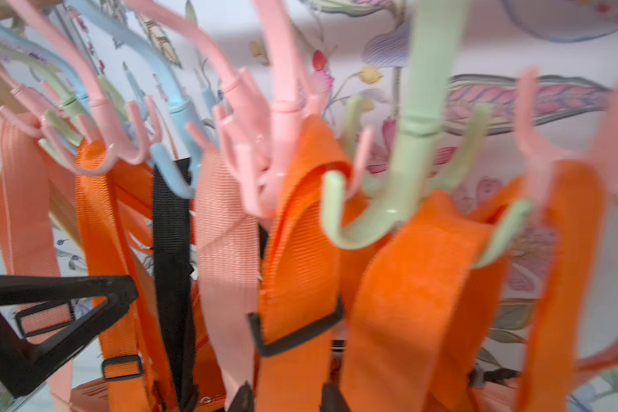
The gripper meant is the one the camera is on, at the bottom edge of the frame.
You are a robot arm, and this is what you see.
Is the black strap at (170, 208) left or right of the gripper, and by how much? Give it in m.
0.078 to the left
Quick check: fingertips to the orange strap at (297, 298), along the approach axis, how far? Give it in m. Digits only.
0.038
Ignoring left-right and up-down, how far ahead of the fingers along the gripper's axis is the black strap at (170, 208)? Give it in m. Digits only.
0.121
wrist camera vertical offset from the tool axis to the orange strap at (297, 298)
Give it in m.
0.009 up
teleop check: sideways distance from claw to the orange strap at (297, 298)? Give it in m.
0.004 to the right
